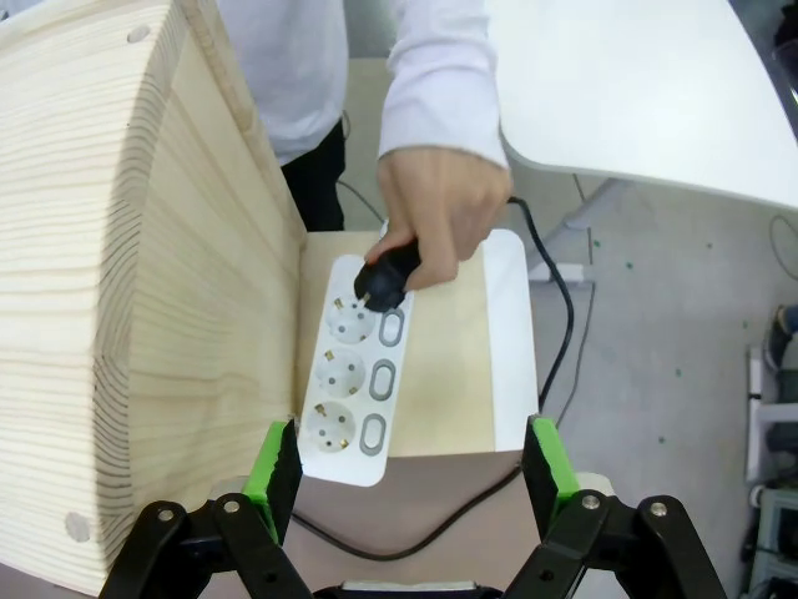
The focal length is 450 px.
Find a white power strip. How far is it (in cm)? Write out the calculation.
Location: (358, 355)
Opposite edges: (313, 363), (400, 378)
Apparent size = √((400 − 313)² + (378 − 363)²) = 88 px
Actual size ≈ 6.7 cm
Distance from the camera = focal length × actual size / apparent size = 450 × 6.7 / 88 = 34.3 cm
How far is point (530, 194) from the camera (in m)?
1.415
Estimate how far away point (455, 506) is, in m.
0.405
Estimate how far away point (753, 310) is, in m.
1.414
